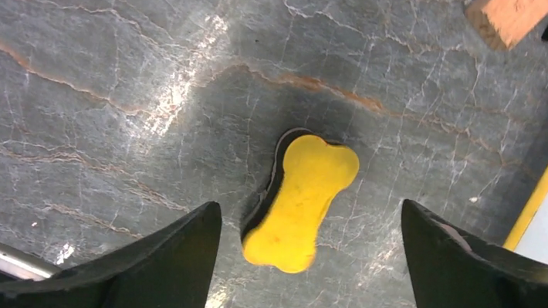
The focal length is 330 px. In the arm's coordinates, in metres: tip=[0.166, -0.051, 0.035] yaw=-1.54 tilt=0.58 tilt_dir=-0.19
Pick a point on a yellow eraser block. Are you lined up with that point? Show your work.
Yellow eraser block: at (319, 171)
Spot straight below the gripper: (307, 202)
Offset right in the picture ≈ 0.005 m
Offset up in the picture ≈ 0.015 m
Picture right, in the arm's axes = (cos(yaw), sin(yaw)) = (cos(-1.54), sin(-1.54)) = (0.031, -1.000)
Picture up, in the arm's axes = (-sin(yaw), cos(yaw)) = (1.000, 0.031)
Move = offset right × picture right + offset up × picture up = 0.005 × (0.031, -1.000) + 0.015 × (1.000, 0.031) = (0.015, -0.005) m
Goal = tip + move = (0.166, -0.051) + (0.015, -0.005) = (0.181, -0.056) m
Length of the move = √(0.015² + (-0.005)²) = 0.016 m
Lined up (within 0.02 m)? 0.016 < 0.02, so yes
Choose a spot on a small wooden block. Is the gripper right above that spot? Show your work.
Small wooden block: at (514, 5)
Spot straight below the gripper: (307, 202)
Offset right in the picture ≈ 0.093 m
Offset up in the picture ≈ 0.086 m
Picture right, in the arm's axes = (cos(yaw), sin(yaw)) = (cos(-1.54), sin(-1.54)) = (0.031, -1.000)
Picture up, in the arm's axes = (-sin(yaw), cos(yaw)) = (1.000, 0.031)
Move = offset right × picture right + offset up × picture up = 0.093 × (0.031, -1.000) + 0.086 × (1.000, 0.031) = (0.089, -0.090) m
Goal = tip + move = (0.166, -0.051) + (0.089, -0.090) = (0.255, -0.141) m
Length of the move = √(0.089² + (-0.090)²) = 0.127 m
Lined up (within 0.02 m)? 0.127 ≥ 0.02, so no
